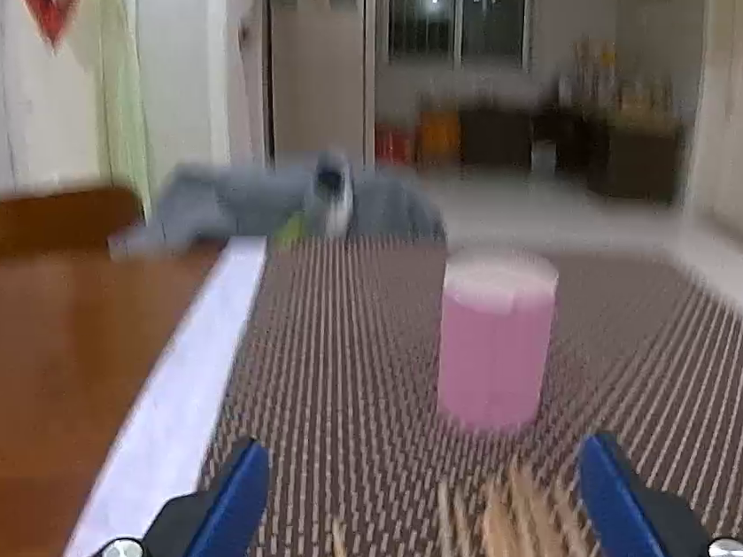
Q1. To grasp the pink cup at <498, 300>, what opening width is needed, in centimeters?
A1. 7.6 cm

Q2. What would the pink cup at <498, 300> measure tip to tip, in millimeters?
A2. 130 mm

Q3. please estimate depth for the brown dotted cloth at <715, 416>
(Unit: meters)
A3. 0.404 m

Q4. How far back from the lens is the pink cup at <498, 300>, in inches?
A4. 13.5 in

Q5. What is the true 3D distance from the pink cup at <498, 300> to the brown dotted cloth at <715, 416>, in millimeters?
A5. 228 mm

